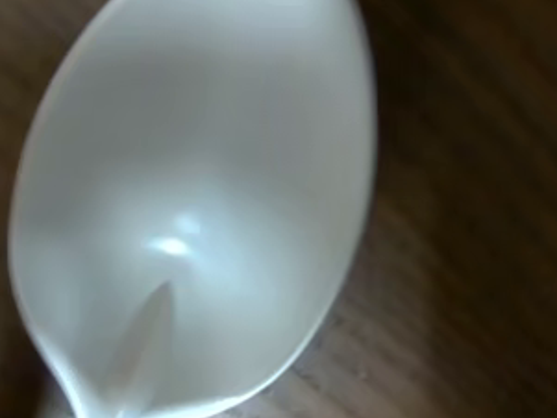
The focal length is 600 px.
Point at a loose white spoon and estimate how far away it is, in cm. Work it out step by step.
Position in the image: (195, 215)
Opposite edges: (10, 270), (348, 270)
Size in the image = 348 − 10 = 338 px
True size ≈ 4.0 cm
Distance from the camera = focal length × true size ÷ size in the image = 600 × 4.0 ÷ 338 = 7.1 cm
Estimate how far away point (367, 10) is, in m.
0.066
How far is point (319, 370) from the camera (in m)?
0.089
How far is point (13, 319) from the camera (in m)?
0.086
